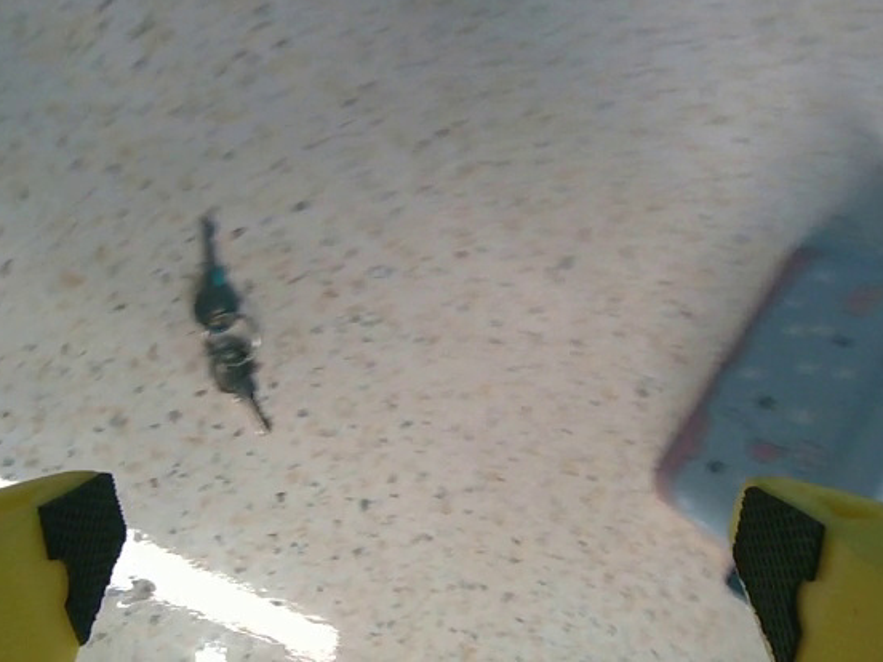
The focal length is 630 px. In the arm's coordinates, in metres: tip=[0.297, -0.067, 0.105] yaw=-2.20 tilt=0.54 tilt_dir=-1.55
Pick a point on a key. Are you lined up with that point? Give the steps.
Key: at (223, 323)
Spot straight below the gripper: (279, 349)
Gap right in the picture ≈ -0.015 m
Gap up in the picture ≈ 0.009 m
Picture right, in the arm's axes = (cos(yaw), sin(yaw)) = (cos(-2.20), sin(-2.20)) = (-0.589, -0.808)
Picture up, in the arm's axes = (-sin(yaw), cos(yaw)) = (0.808, -0.589)
Move = gap right × picture right + gap up × picture up = -0.015 × (-0.589, -0.808) + 0.009 × (0.808, -0.589) = (0.016, 0.007) m
Target = tip + move = (0.297, -0.067) + (0.016, 0.007) = (0.313, -0.060) m
Distance to move = √(0.016² + 0.007²) = 0.017 m
Lined up (within 0.02 m)? 0.017 < 0.02, so yes
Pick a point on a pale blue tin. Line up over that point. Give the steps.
Pale blue tin: at (831, 390)
Spot straight below the gripper: (279, 349)
Gap right in the picture ≈ 0.182 m
Gap up in the picture ≈ -0.026 m
Picture right, in the arm's axes = (cos(yaw), sin(yaw)) = (cos(-2.20), sin(-2.20)) = (-0.589, -0.808)
Picture up, in the arm's axes = (-sin(yaw), cos(yaw)) = (0.808, -0.589)
Move = gap right × picture right + gap up × picture up = 0.182 × (-0.589, -0.808) + (-0.026) × (0.808, -0.589) = (-0.128, -0.132) m
Target = tip + move = (0.297, -0.067) + (-0.128, -0.132) = (0.169, -0.199) m
Distance to move = √((-0.128)² + (-0.132)²) = 0.184 m
Lined up before the move (within 0.02 m)? 0.184 ≥ 0.02, so no
